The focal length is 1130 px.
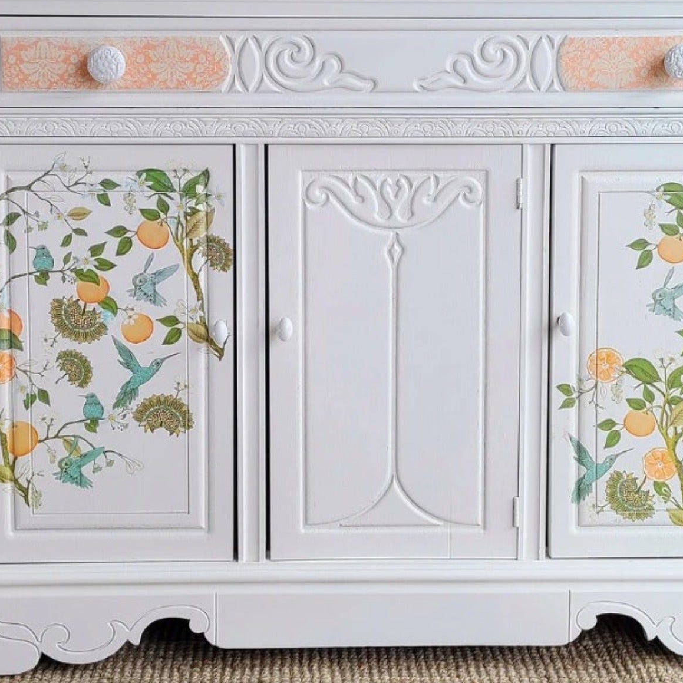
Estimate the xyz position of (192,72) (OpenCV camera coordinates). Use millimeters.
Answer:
(-216, -391, 1619)

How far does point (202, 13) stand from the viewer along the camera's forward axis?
63.2 inches

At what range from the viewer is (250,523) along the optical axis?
5.73 ft

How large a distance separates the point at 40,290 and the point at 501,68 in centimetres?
76

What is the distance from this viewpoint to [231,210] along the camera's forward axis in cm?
167

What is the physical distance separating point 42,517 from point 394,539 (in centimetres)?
53

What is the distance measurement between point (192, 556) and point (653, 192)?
0.88 metres

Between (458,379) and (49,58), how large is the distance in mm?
766

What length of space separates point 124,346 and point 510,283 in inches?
23.0

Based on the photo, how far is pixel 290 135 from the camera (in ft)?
5.39

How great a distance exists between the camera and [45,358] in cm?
169

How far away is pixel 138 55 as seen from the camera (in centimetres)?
161

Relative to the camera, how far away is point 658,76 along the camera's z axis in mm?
1644

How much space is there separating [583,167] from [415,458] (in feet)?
1.65

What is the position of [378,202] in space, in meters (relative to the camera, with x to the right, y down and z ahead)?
(0.05, -0.21, 1.67)

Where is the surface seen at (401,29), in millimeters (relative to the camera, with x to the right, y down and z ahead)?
(88, -456, 1624)

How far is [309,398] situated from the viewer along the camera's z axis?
5.64 feet

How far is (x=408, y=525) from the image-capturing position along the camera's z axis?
5.76 ft
